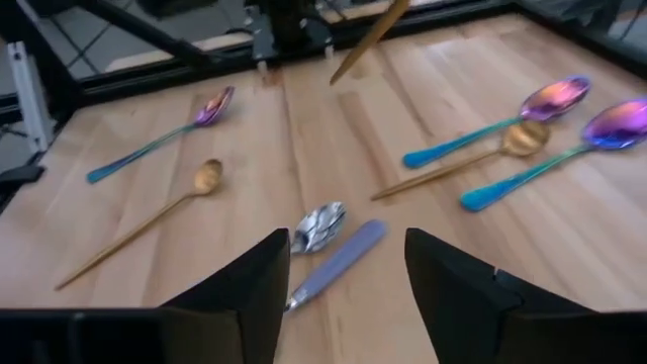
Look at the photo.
* **the silver spoon at (318, 224) left/right of gripper:** left
* **the silver spoon at (318, 224) distance from lens:** 26.4 cm
